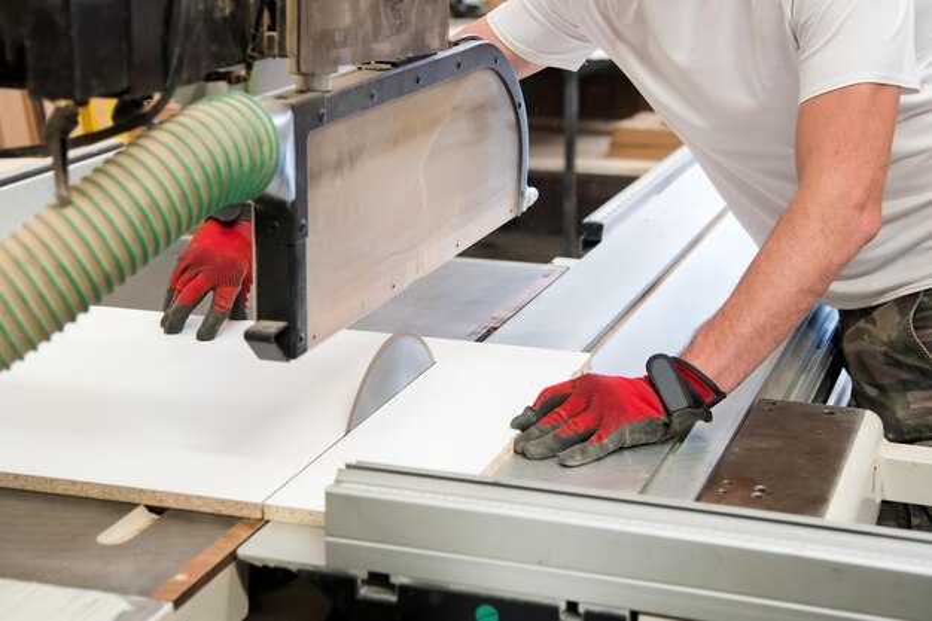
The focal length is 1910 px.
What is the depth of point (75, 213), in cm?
167.3
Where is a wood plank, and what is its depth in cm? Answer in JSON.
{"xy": [438, 420], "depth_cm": 208.0}
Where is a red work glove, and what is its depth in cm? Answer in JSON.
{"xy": [615, 411], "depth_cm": 205.3}
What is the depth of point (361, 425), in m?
2.076
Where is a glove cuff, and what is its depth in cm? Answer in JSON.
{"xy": [682, 390], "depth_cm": 207.3}
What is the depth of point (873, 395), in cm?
253.3
